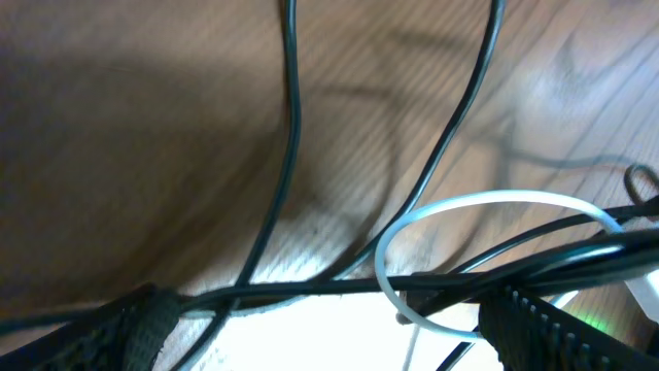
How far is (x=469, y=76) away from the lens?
17.7cm

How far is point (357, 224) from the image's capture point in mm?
154

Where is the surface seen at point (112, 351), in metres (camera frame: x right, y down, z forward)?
(-0.045, 0.034, 0.068)

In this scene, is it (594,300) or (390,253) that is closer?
(390,253)

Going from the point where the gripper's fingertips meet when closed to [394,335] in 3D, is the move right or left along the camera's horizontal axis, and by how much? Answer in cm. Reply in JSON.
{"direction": "right", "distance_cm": 3.2}

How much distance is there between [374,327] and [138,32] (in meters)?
0.156

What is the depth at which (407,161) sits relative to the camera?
163 millimetres

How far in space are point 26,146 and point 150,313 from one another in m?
0.076

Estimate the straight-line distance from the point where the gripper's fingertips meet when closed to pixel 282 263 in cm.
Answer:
5.0

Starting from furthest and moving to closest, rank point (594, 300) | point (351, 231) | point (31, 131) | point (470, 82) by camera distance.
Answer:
point (594, 300) > point (470, 82) > point (351, 231) > point (31, 131)

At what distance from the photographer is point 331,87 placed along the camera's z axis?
148 mm

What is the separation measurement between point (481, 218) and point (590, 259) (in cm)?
9.8

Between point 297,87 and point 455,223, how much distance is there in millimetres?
106

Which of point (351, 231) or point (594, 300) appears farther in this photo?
point (594, 300)

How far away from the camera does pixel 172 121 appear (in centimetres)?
12.4

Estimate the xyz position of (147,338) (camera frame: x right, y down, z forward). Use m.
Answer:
(-0.045, 0.037, 0.081)

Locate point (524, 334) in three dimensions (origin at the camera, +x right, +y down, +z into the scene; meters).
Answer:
(0.043, 0.033, 0.073)

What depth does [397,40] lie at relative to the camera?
6.31 inches

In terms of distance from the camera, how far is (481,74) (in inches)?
7.05

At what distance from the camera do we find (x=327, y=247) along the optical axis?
0.486 ft

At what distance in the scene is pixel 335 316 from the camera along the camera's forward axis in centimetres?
15.0

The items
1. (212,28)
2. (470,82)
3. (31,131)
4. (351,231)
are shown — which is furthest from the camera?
(470,82)

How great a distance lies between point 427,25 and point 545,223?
0.445ft

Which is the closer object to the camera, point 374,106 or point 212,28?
point 212,28

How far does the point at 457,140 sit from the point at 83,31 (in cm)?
16.5

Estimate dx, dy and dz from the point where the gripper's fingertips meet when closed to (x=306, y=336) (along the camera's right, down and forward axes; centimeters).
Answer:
(-1.0, 3.2, 5.0)

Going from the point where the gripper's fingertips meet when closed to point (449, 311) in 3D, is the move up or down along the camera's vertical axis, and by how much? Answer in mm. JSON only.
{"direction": "down", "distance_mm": 32}
